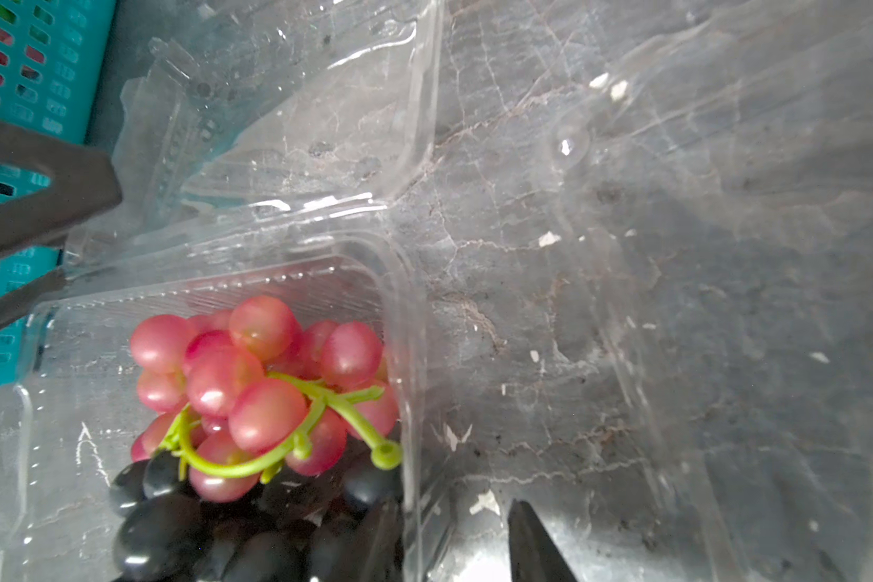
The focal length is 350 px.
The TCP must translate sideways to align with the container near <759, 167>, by 0.09 meters to the right.
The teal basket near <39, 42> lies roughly 0.32 meters from the fingertips.
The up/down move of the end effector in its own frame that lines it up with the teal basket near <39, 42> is 0.13 meters up.
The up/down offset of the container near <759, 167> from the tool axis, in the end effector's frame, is 0.08 meters up.
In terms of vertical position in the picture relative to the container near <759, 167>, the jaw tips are further down.
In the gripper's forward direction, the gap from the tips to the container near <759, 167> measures 0.05 meters.
